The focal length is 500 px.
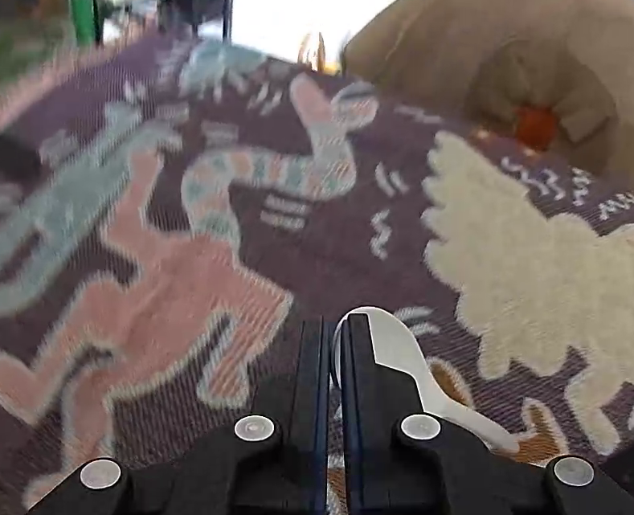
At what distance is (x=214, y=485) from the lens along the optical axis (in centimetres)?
6.9

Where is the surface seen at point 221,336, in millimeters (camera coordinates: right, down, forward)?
(-56, 47, 285)

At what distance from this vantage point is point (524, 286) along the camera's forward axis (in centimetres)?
34.1

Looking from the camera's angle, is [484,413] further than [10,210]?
No

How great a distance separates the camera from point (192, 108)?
17.38 inches

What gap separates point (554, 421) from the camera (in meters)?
0.27

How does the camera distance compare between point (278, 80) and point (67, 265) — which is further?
point (278, 80)

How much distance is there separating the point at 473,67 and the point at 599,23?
0.19 m

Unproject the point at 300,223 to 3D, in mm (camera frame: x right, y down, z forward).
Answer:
(-12, -24, 357)

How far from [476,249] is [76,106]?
381 millimetres

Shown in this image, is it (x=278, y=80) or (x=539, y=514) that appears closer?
(x=539, y=514)

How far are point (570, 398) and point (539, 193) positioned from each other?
0.21m

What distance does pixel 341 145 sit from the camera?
0.43 metres

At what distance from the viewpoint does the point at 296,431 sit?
84 mm

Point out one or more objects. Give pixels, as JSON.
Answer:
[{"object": "white spoon", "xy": [407, 349]}]

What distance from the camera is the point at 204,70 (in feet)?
1.62

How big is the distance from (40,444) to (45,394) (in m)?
0.03

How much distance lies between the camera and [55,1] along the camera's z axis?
206.2 cm
